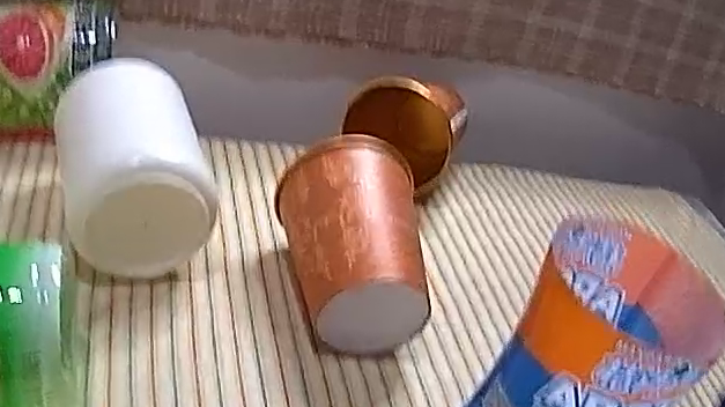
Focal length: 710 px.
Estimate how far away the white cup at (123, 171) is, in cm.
32.0
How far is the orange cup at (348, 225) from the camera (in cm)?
33.7
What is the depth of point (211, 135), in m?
0.492
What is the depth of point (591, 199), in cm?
50.4
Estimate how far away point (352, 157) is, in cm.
33.2
